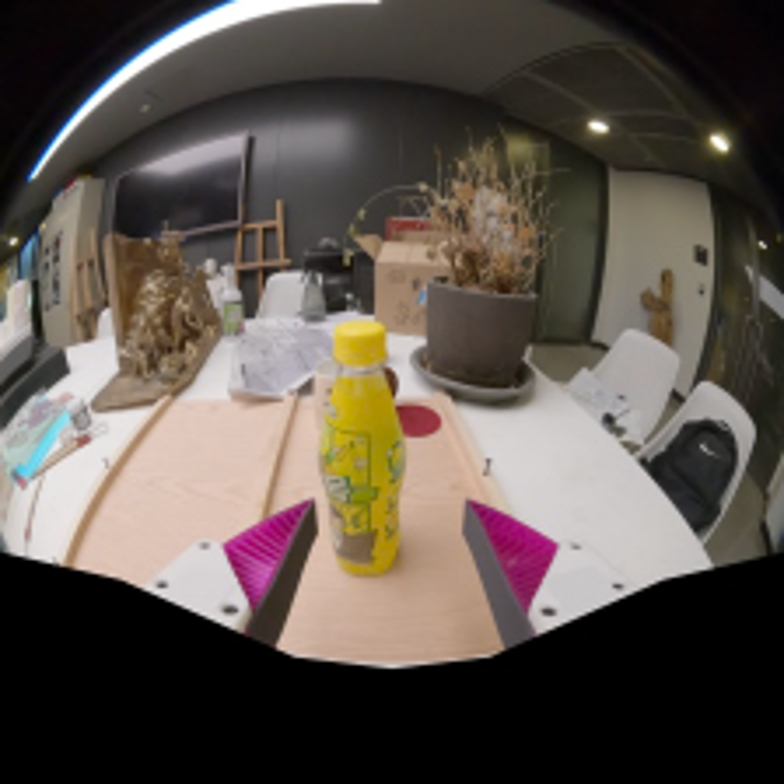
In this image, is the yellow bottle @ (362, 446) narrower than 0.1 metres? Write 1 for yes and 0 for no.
1
